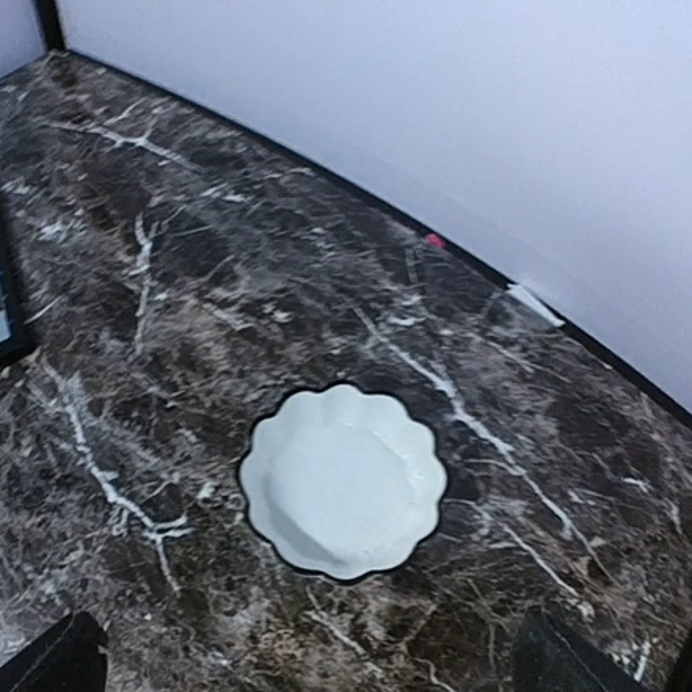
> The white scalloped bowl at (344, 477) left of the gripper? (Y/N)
N
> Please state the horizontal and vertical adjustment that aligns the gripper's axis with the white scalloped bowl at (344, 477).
right: 2.6 cm and down: 14.3 cm
